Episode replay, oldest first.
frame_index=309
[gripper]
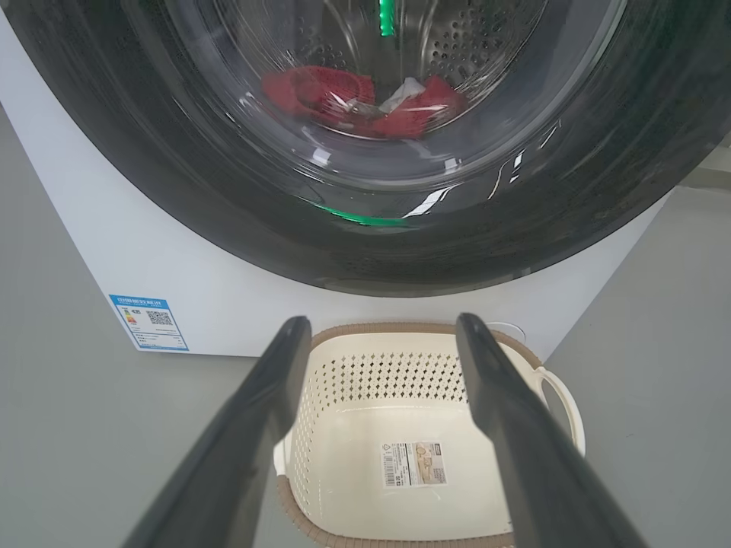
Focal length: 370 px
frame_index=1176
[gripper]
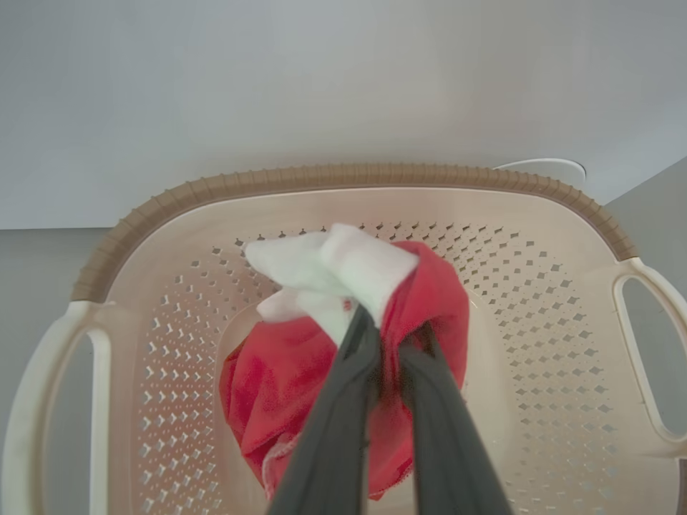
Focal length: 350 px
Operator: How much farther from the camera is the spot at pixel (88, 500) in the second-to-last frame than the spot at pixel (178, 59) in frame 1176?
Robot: 11.4 inches.
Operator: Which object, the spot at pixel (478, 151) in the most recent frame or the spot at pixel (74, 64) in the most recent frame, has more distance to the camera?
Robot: The spot at pixel (478, 151) in the most recent frame.
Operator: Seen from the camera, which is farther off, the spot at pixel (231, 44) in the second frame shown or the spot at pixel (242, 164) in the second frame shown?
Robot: The spot at pixel (242, 164) in the second frame shown.
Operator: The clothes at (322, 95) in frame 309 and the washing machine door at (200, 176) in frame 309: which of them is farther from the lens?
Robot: The clothes.
